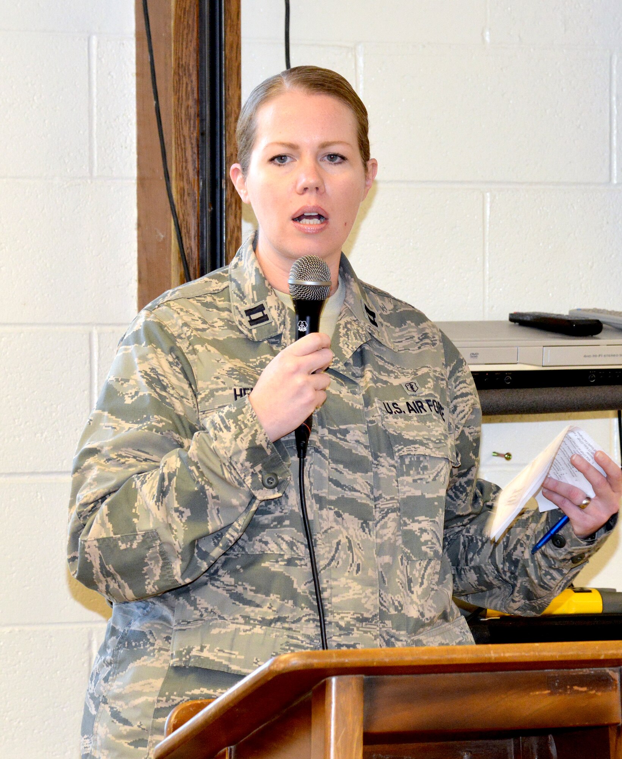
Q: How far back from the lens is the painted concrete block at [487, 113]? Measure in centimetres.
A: 219.9
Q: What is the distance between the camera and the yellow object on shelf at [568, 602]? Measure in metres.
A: 1.965
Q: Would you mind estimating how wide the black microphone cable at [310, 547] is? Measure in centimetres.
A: 0.5
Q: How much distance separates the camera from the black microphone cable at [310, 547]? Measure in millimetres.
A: 1468
